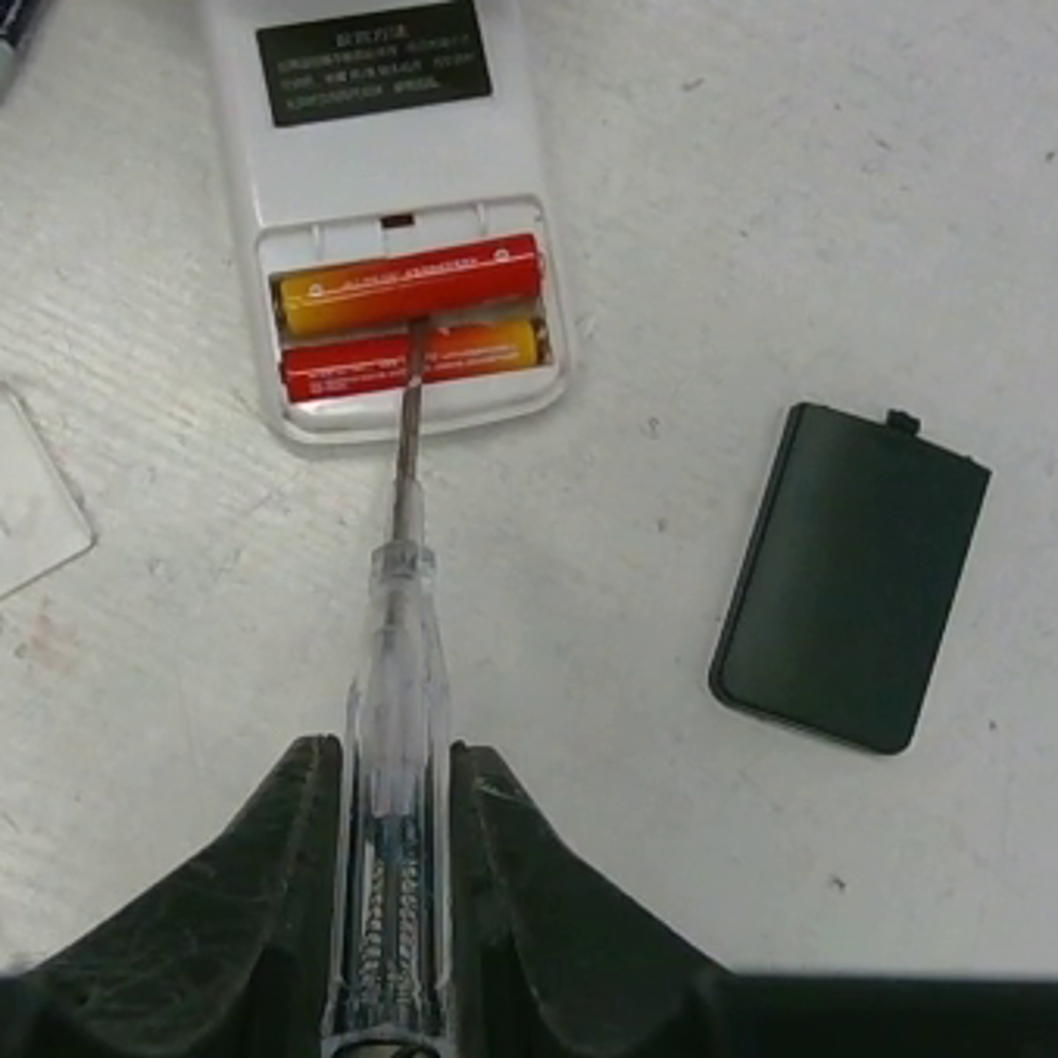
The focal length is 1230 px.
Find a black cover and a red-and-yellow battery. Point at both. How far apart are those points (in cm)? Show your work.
Black cover: at (869, 510), depth ≈ 21.8 cm
Red-and-yellow battery: at (363, 294), depth ≈ 20.2 cm
Difference across the image ≈ 9.5 cm
Depth difference = 21.8 − 20.2 = 1.6 cm
Straight-line distance = √(difference across the image² + depth difference²) = √(9.5² + 1.6²) = 9.6 cm
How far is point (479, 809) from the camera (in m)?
0.12
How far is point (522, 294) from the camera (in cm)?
20.3
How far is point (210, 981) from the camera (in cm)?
7.7
